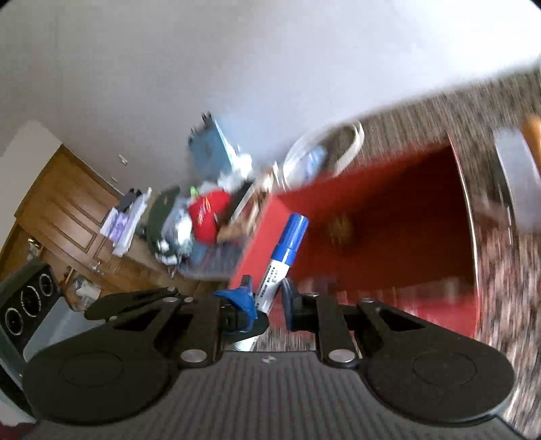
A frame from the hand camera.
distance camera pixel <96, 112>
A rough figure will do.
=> 111 centimetres.
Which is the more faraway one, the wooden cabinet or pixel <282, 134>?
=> The wooden cabinet.
